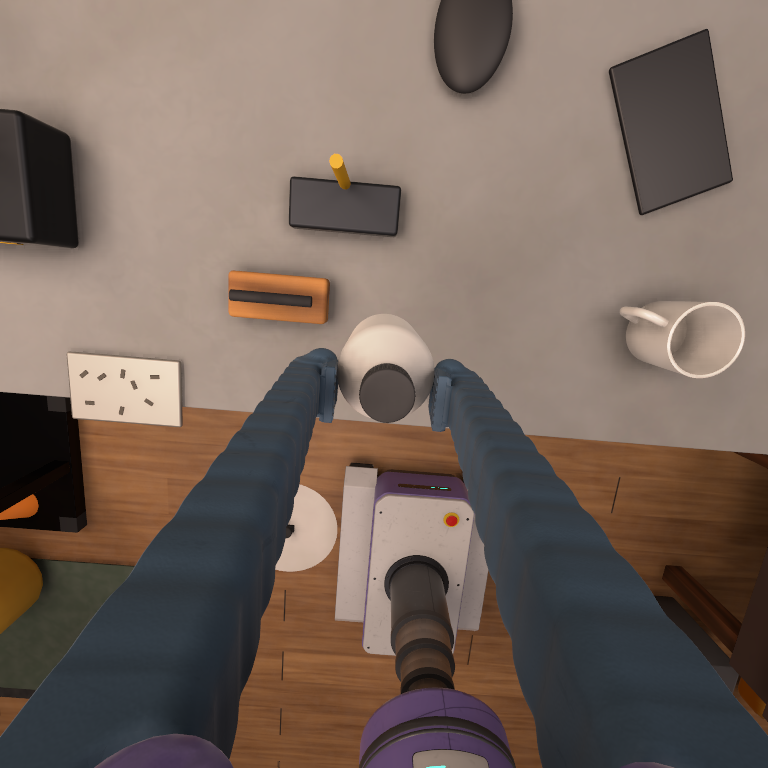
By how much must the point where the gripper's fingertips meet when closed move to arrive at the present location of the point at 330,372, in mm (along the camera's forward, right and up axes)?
(-37, -34, 10)

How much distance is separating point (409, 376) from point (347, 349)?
0.061 m

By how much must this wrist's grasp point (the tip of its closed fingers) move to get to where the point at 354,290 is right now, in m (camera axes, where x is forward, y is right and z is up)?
(0.269, -0.041, 0.131)

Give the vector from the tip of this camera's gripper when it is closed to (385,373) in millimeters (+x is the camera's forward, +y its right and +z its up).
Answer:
(-71, 1, 9)

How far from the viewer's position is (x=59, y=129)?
1.731 feet

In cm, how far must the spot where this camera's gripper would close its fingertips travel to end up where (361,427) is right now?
112.6

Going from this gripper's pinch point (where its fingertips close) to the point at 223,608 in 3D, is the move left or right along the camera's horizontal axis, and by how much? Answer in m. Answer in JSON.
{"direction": "left", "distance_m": 0.027}

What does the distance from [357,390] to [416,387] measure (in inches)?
1.53

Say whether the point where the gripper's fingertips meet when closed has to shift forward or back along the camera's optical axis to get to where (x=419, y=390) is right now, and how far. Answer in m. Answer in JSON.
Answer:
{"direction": "back", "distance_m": 0.023}

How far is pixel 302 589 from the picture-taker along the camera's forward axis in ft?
5.130

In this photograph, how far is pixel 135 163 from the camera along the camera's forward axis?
1.759 ft

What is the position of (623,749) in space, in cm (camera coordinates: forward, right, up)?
(5.5, 3.1, -4.8)

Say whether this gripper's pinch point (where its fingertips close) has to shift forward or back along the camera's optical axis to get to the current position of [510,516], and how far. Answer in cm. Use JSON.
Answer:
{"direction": "back", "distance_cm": 18.9}

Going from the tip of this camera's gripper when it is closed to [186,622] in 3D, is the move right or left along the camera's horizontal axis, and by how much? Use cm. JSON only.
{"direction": "left", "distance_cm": 3.1}

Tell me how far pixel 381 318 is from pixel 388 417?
0.125m

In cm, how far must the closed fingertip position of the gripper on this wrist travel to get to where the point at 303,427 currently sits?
13.0

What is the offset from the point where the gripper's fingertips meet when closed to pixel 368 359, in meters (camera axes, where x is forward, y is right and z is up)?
(-0.035, -0.010, 0.019)

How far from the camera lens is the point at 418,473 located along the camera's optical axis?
54.59 inches

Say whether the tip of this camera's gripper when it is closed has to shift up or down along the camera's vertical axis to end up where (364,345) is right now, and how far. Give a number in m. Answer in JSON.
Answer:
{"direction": "up", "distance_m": 0.028}

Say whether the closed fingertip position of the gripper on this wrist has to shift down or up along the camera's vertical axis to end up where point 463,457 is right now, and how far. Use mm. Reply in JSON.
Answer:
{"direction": "down", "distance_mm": 33}
